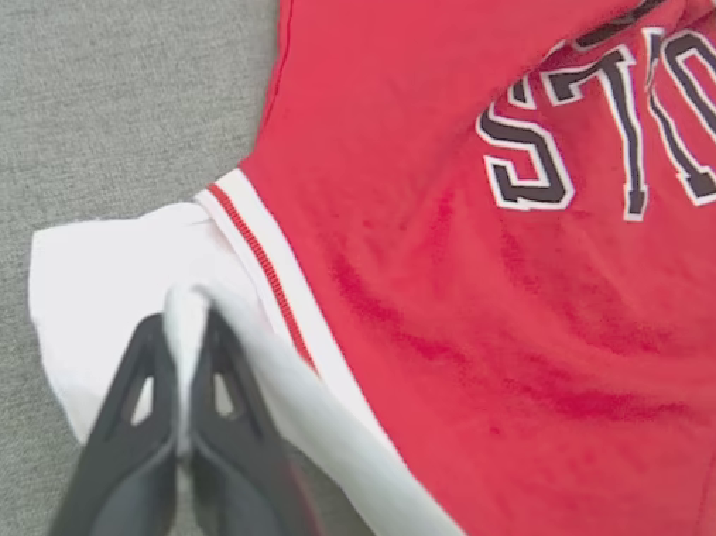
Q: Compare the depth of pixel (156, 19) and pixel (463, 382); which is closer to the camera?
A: Pixel (463, 382) is closest.
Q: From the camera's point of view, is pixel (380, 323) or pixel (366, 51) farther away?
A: It would be pixel (366, 51).
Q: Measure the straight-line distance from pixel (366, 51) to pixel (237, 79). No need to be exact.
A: Roughly 4 centimeters in a straight line.
